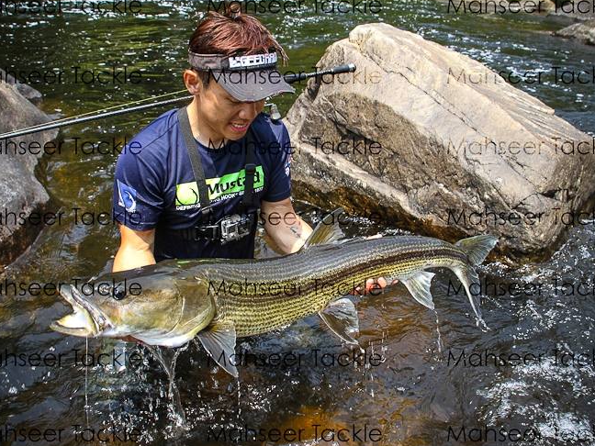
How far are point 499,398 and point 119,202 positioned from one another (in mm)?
3137

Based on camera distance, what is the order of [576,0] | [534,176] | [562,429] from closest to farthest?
1. [562,429]
2. [534,176]
3. [576,0]

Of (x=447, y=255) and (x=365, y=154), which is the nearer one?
(x=447, y=255)

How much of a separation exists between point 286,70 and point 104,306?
9.76m

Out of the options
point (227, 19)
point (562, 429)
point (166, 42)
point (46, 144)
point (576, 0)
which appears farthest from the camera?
point (576, 0)

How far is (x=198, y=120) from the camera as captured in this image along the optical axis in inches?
138

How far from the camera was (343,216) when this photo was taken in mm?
6757

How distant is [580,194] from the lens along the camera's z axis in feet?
20.5

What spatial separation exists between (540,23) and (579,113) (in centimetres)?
1098

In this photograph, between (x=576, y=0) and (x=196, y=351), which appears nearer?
(x=196, y=351)

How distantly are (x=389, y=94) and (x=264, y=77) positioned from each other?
330 centimetres

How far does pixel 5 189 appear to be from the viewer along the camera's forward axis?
5.81 metres

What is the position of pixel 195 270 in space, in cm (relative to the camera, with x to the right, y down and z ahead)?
(-59, 27, 322)

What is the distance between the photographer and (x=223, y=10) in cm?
337

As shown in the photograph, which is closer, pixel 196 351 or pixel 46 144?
pixel 196 351

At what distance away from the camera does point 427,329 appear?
4.99m

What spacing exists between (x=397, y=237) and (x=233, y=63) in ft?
5.69

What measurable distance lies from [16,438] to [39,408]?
271 millimetres

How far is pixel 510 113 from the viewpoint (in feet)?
19.9

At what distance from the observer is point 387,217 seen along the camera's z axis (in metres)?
6.51

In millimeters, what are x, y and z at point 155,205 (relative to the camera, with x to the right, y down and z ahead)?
(-894, -113, 3503)

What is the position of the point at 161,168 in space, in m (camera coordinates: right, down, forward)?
(-0.85, -0.34, 3.44)

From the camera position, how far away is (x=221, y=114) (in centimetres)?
329
